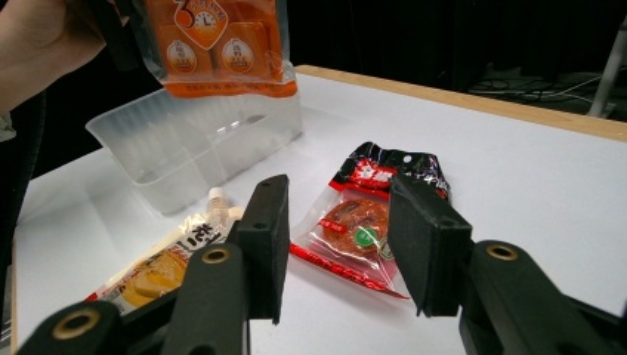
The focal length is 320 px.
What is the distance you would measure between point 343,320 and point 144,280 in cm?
16.4

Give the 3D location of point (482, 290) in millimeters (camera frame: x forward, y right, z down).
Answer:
(63, 33, 22)

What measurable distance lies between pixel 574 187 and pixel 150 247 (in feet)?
1.293

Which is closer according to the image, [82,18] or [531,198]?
[531,198]

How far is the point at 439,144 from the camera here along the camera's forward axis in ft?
1.183

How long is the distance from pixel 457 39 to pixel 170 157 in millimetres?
1501

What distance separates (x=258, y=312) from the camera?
0.253 ft

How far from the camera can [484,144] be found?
34.4cm

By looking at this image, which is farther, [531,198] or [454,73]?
[454,73]

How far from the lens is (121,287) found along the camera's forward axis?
25.8cm

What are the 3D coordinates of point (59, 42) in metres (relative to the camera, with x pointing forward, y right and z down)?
(0.335, -0.266, -0.144)

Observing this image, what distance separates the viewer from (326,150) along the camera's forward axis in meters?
0.399

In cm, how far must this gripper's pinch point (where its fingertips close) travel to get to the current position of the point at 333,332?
14.0

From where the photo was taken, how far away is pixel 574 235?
9.25 inches

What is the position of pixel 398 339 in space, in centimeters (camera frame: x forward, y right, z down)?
(20.3, 5.5, 10.2)

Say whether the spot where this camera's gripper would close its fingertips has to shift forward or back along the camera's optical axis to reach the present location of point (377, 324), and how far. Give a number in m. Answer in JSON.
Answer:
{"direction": "forward", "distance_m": 0.101}

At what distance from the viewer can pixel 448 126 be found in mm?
386

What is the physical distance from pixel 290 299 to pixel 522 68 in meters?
2.227

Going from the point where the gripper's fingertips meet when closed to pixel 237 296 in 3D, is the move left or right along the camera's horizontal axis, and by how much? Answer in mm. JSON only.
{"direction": "left", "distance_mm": 23}

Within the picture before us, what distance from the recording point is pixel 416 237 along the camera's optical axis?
0.269 feet

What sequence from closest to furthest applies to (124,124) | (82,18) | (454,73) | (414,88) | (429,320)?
(429,320)
(82,18)
(124,124)
(414,88)
(454,73)

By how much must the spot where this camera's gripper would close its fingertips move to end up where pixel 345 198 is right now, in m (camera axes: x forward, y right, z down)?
(0.180, 0.021, 0.010)

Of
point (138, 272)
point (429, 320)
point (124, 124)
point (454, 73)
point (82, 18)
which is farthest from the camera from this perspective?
point (454, 73)

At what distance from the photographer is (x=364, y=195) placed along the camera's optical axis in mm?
287

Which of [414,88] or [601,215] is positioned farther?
[414,88]

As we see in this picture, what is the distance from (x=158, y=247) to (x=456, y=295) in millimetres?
294

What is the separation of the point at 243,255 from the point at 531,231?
0.254 m
